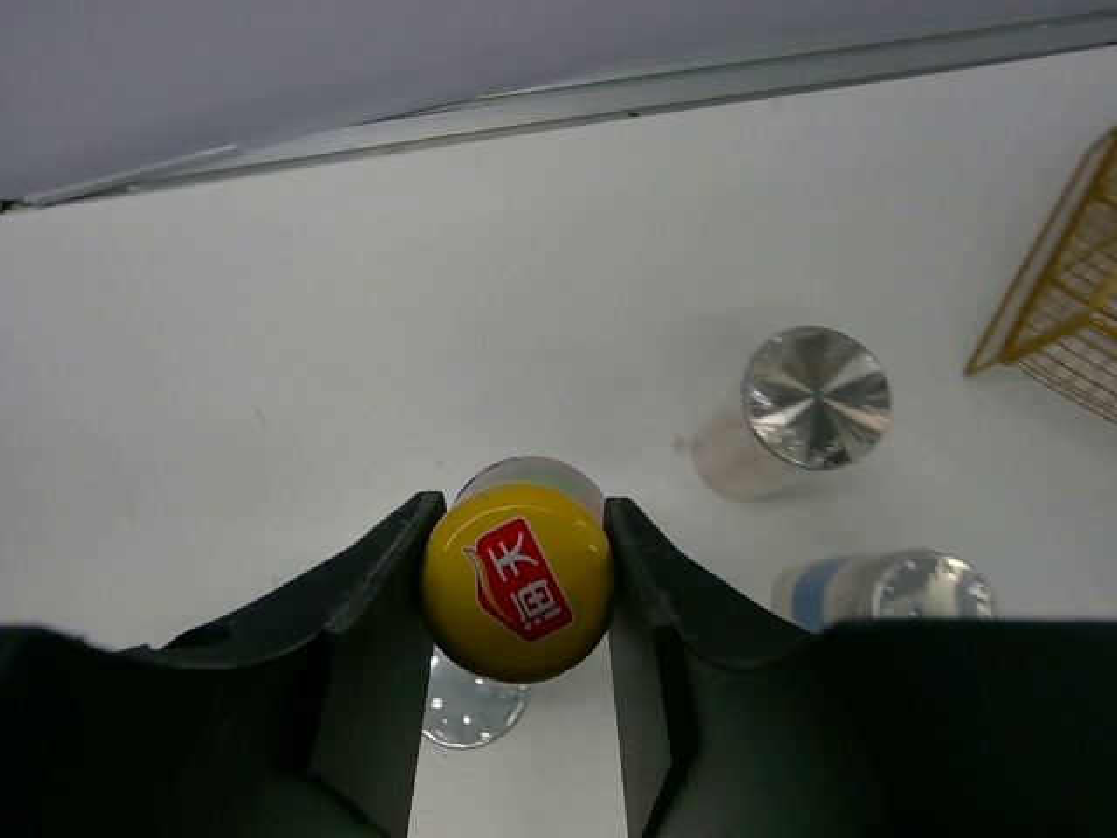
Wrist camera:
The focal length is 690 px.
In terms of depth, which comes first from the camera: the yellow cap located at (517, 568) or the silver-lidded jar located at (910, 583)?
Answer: The yellow cap.
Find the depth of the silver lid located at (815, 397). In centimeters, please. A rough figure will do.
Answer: ~31 cm.
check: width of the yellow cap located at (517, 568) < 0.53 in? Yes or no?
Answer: No.
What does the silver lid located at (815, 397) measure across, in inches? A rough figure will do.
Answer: ~3 in.
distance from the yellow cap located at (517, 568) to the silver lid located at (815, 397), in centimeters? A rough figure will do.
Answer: ~24 cm.
